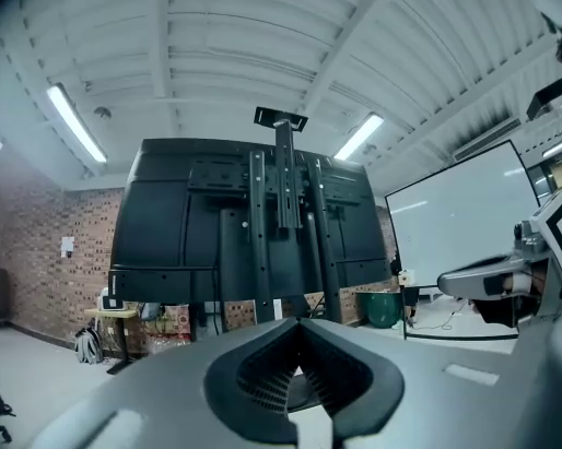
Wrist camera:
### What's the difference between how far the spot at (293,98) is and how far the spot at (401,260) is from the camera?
Around 0.43m

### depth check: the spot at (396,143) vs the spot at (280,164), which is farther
The spot at (396,143)

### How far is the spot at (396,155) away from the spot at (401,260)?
Around 1.94m

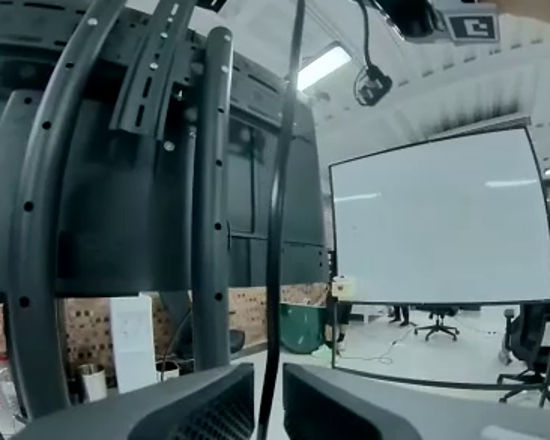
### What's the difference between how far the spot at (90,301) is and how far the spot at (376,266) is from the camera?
Around 0.27m

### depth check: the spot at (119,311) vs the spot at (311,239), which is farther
The spot at (119,311)

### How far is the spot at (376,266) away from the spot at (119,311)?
Around 1.75m

